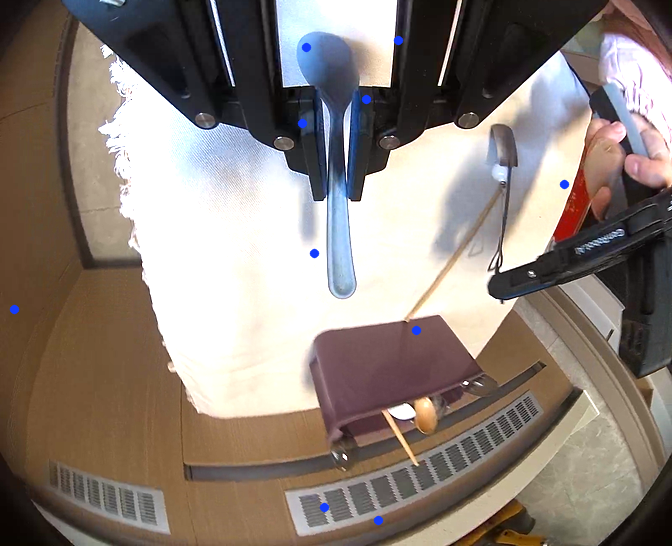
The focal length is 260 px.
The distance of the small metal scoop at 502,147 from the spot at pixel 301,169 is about 197 mm.
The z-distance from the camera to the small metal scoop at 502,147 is 184 mm.
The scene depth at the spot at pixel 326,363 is 243 mm.
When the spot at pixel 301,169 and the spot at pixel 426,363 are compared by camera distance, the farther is the spot at pixel 426,363.
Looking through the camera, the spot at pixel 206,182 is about 142 mm away.
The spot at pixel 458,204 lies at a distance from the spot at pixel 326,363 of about 200 mm.
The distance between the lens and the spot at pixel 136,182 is 126 mm.
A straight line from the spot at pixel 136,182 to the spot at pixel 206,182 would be 53 mm long.
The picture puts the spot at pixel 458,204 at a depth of 220 mm.
